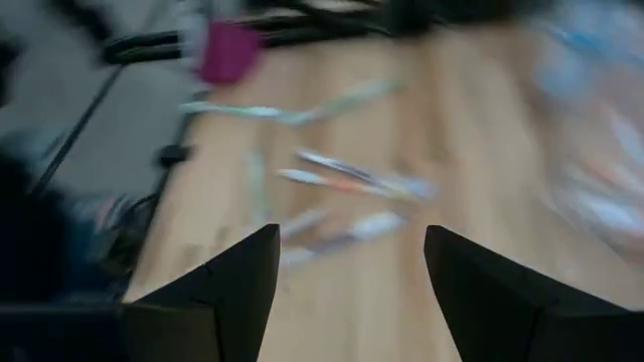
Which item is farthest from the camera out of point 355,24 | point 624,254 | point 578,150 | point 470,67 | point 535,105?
point 355,24

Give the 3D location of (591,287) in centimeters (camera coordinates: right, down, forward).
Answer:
(25.6, 10.0, 30.8)

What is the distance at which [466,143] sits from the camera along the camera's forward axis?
1.392 feet

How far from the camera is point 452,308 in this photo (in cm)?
8.8

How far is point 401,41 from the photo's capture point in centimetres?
56.6

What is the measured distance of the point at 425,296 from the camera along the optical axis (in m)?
0.330

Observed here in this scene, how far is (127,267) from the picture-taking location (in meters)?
0.391

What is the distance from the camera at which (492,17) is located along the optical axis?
551 mm

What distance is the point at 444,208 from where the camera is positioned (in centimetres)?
38.0

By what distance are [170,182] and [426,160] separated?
1.183 feet

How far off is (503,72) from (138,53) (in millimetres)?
682

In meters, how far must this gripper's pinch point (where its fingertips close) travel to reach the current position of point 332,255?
0.270

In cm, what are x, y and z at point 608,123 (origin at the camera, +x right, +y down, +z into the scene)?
(35.6, -7.4, 40.3)

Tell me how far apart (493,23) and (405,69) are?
182 millimetres

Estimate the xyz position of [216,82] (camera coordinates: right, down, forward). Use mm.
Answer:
(-191, -180, 591)

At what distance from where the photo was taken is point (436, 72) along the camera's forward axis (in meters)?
0.507

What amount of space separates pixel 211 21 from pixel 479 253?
0.577 m

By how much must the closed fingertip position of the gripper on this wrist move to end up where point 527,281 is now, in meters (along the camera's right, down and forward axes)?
(0.032, 0.002, -0.042)

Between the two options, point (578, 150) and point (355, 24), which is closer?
point (578, 150)

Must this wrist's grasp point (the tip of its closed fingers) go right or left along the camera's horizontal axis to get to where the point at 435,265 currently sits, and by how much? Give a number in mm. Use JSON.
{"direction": "right", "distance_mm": 23}

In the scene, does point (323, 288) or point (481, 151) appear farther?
point (481, 151)

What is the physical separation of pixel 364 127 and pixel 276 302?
0.264 m

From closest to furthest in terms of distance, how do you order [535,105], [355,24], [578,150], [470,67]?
[578,150], [535,105], [470,67], [355,24]

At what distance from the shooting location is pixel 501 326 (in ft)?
0.222

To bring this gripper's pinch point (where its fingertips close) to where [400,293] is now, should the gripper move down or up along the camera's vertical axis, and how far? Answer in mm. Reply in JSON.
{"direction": "down", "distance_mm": 96}

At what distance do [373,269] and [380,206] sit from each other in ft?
0.259

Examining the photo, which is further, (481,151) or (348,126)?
(348,126)
